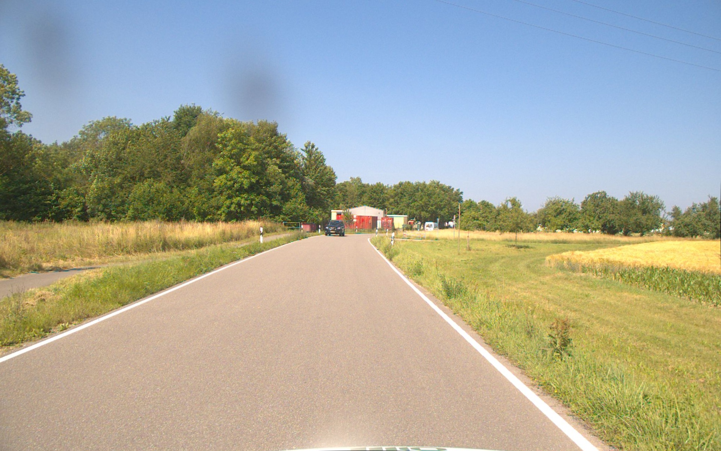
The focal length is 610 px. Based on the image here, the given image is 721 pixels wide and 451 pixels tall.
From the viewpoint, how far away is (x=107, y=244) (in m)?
27.1

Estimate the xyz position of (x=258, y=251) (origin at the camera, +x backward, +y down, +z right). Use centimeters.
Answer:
(-2980, 139, -531)

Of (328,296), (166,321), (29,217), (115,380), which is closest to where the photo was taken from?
(115,380)

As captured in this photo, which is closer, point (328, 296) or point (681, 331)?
point (328, 296)

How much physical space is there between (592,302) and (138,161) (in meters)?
65.5

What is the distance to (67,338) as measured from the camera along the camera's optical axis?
7.86 meters

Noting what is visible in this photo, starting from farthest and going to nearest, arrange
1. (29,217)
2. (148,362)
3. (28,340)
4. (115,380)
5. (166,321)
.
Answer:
(29,217) → (166,321) → (28,340) → (148,362) → (115,380)

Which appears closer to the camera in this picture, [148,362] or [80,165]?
[148,362]

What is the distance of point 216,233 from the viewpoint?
41.5m

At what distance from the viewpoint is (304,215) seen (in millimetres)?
78307

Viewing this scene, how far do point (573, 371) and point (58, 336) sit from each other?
21.4 feet

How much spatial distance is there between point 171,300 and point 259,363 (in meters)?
5.79

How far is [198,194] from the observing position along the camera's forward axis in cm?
7349

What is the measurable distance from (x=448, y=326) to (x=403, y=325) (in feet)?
2.24

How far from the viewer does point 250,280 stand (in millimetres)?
15701

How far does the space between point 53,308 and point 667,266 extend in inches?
1070

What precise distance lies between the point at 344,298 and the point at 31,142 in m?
64.9

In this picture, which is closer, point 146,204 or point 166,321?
point 166,321

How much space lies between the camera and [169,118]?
259 ft

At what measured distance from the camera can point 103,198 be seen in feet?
222

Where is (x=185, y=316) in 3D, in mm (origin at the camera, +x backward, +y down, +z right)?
(-9693, 1445, -2896)

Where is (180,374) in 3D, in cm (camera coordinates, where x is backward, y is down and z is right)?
(-600, 144, -184)

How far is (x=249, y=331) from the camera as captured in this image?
27.6ft
